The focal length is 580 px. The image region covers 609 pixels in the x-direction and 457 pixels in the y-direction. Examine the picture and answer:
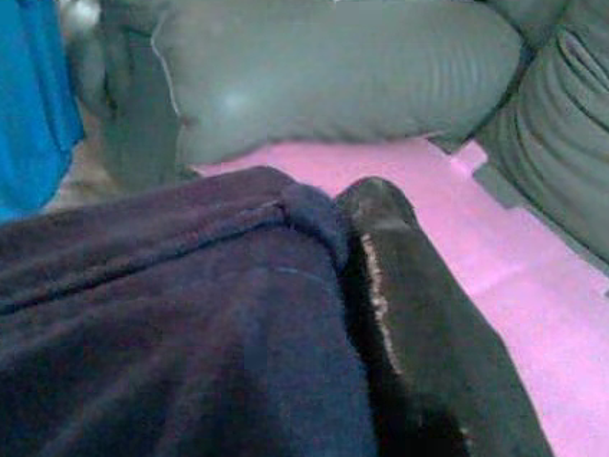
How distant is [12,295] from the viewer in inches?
2.94

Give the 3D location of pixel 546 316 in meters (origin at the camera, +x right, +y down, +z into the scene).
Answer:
(0.262, 0.094, 0.660)

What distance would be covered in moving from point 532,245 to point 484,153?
148mm

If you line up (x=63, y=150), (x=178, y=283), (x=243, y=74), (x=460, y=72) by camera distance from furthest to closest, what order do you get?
(x=63, y=150) > (x=460, y=72) > (x=243, y=74) > (x=178, y=283)

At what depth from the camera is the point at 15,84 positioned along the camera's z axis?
87.9 centimetres

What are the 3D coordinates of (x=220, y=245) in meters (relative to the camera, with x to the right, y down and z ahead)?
(-0.011, 0.002, 0.075)

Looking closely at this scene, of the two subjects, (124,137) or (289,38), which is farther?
(124,137)

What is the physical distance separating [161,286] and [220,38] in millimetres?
655

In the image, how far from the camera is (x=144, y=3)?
0.777m

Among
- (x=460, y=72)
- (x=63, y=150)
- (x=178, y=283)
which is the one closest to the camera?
(x=178, y=283)

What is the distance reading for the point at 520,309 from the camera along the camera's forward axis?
2.155 ft

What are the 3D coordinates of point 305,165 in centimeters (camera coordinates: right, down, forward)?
(0.1, -7.7, 70.7)

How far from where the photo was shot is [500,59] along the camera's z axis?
2.897 feet

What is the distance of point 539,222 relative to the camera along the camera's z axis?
0.792 meters

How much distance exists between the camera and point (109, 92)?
95.7 cm

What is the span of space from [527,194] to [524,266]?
151mm

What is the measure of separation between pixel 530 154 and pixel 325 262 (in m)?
0.823

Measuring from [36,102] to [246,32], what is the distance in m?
0.467

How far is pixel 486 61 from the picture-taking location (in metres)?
0.869

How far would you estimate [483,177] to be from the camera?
81.7cm

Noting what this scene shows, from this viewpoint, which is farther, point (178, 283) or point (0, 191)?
point (0, 191)

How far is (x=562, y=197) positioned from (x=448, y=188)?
0.155 m
